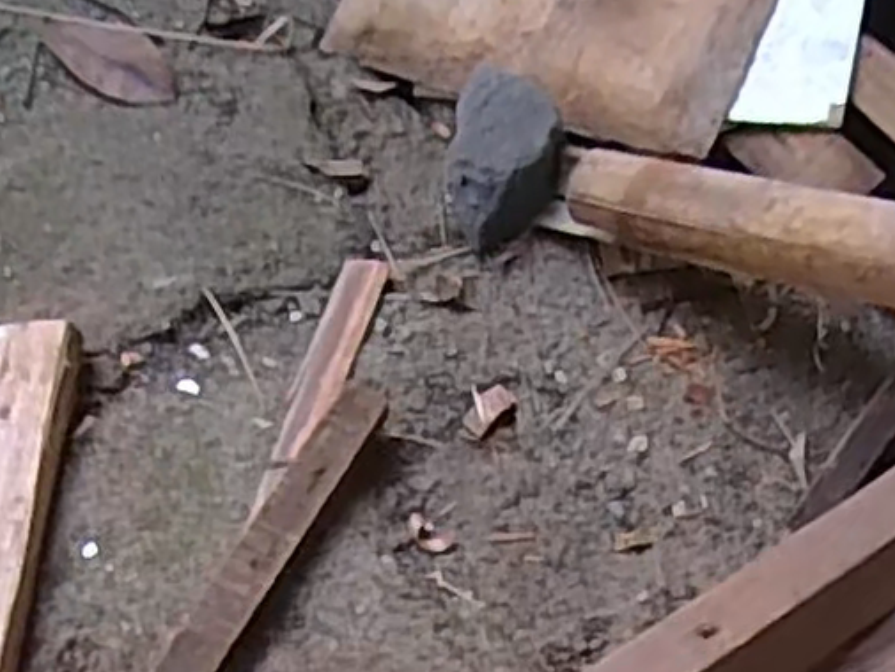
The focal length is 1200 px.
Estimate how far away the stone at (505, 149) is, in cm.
88.3
